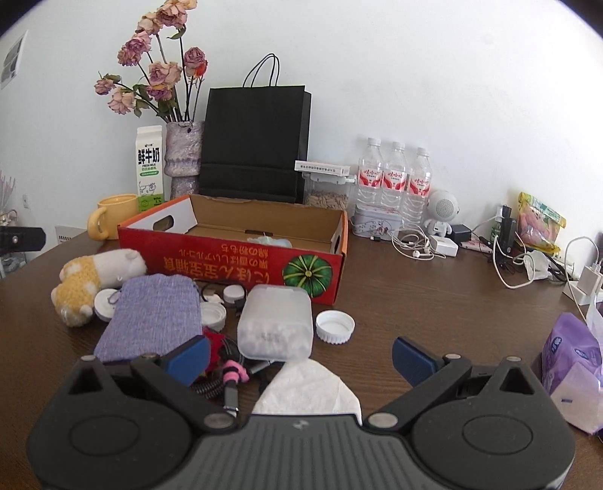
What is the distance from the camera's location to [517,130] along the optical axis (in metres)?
0.528

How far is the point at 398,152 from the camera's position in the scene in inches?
24.19

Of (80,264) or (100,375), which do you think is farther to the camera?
(80,264)

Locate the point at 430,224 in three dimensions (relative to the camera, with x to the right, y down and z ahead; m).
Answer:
(0.328, -0.122, 0.656)

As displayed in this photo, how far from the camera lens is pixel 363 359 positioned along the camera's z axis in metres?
0.264

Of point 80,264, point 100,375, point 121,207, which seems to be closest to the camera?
point 100,375

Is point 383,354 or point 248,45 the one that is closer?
point 383,354

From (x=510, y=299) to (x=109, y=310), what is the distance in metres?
0.603

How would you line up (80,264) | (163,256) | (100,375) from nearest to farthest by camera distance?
(100,375)
(80,264)
(163,256)

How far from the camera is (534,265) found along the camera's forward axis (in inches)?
19.56

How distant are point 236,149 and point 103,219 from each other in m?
0.342

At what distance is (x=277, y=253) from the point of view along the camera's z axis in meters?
0.321

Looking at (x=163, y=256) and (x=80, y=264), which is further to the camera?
(x=163, y=256)

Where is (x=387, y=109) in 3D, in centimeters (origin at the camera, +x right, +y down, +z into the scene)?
(21.6, -41.0, 59.8)

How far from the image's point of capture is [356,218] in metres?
0.605

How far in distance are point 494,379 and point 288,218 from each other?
19.43 inches

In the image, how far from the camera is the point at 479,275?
48.3cm

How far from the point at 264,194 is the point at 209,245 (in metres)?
0.342

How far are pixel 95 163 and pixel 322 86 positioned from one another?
867 millimetres

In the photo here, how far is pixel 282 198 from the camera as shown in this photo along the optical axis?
2.073ft

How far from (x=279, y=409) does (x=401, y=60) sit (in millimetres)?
776

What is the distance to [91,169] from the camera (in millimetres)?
812

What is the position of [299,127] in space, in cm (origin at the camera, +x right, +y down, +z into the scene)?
(-0.5, -31.4, 55.1)
